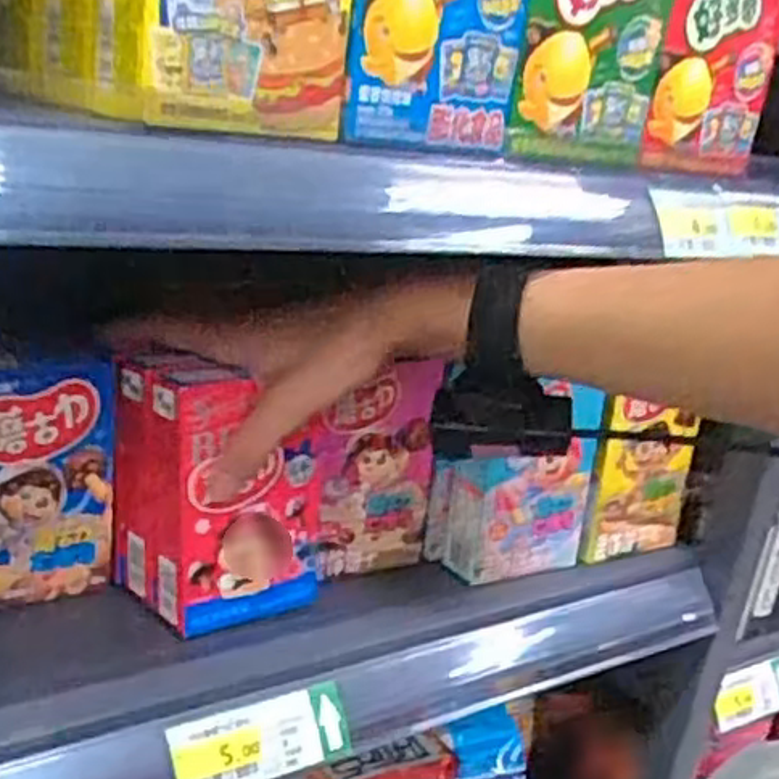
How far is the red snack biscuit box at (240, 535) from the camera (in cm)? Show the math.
Opposite edges: (186, 355), (186, 639)
Real size: about 15.7 cm
Size in the image = 639 - 355 = 284 px
Focal length: about 990 px
Distance = focal length * real size / size in the image = 990 * 15.7 / 284 = 54.7 cm
